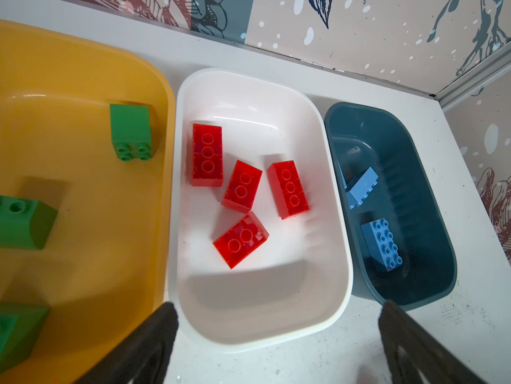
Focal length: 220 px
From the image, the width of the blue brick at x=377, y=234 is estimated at 1.4in.
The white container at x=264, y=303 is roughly 6.4in across.
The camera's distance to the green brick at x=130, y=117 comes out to 8.1in.
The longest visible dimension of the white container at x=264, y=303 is 9.6in.
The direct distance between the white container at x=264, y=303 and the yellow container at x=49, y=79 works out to 11.3in.
